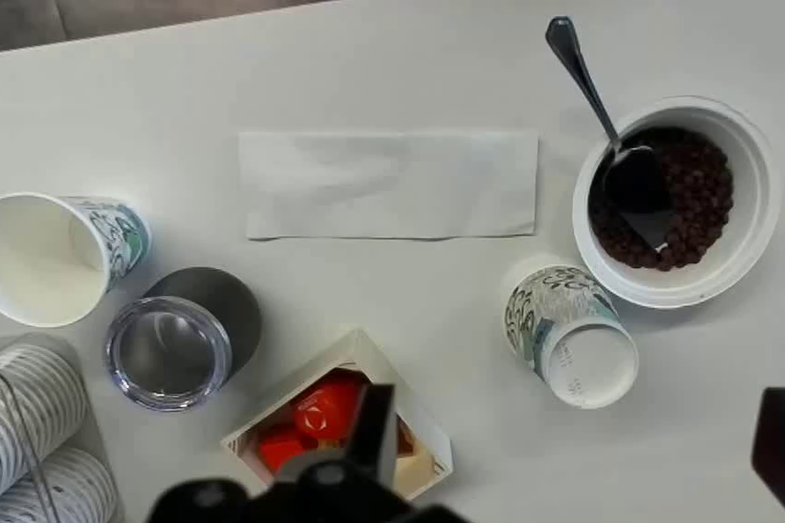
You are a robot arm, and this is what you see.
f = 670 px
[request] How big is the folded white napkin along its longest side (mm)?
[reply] 235
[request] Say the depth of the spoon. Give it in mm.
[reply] 496
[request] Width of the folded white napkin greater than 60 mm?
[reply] Yep.
